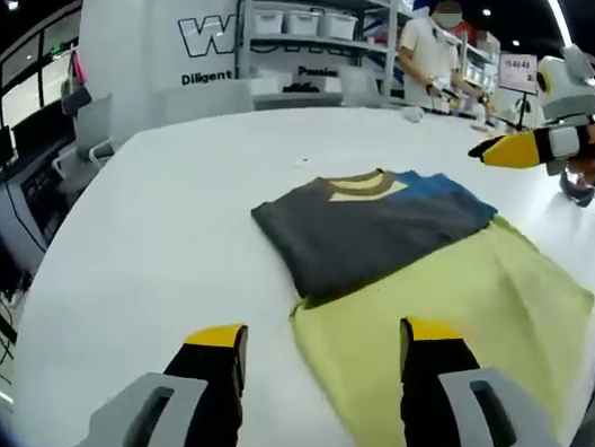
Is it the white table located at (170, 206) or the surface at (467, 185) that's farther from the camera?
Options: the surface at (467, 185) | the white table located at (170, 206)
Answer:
the surface at (467, 185)
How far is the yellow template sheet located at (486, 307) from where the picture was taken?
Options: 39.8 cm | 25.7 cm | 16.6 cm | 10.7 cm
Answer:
16.6 cm
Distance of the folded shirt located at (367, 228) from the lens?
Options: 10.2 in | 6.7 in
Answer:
10.2 in
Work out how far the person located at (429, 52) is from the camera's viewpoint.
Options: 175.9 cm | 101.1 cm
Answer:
101.1 cm
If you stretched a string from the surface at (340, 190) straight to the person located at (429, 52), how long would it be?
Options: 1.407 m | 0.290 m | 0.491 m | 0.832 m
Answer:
1.407 m
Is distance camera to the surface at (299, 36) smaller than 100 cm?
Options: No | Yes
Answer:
No
